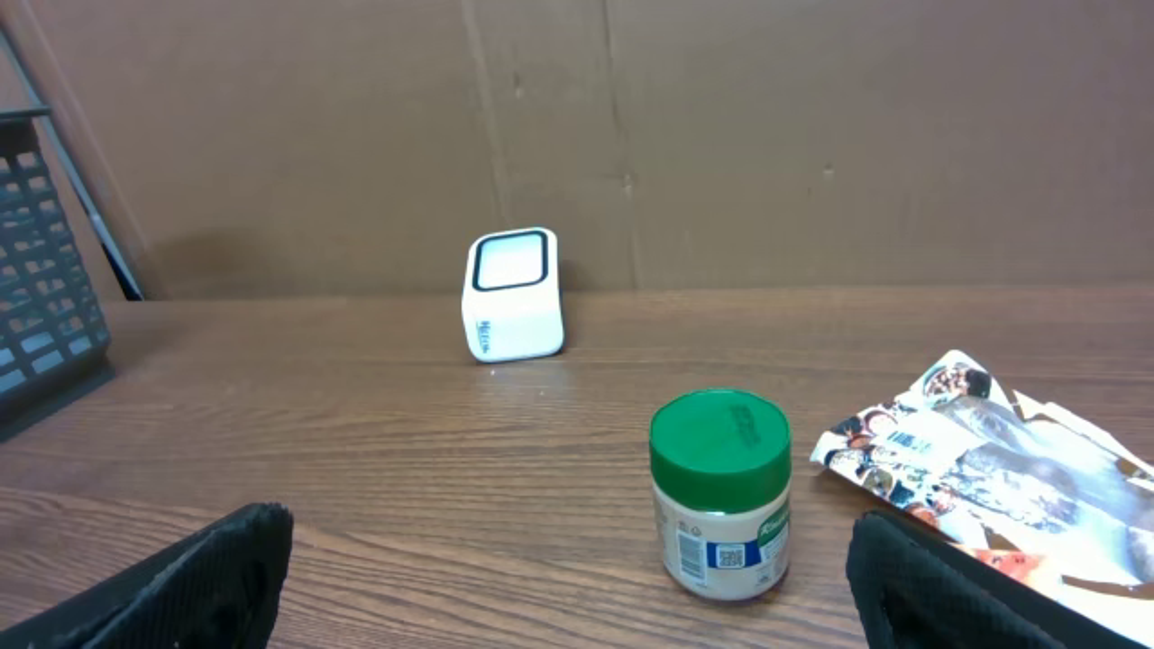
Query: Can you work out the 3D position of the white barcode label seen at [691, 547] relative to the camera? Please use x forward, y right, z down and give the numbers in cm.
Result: (27.2, 5.6, 10.5)
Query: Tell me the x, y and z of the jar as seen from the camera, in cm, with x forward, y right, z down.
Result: (27.4, 6.9, 5.1)
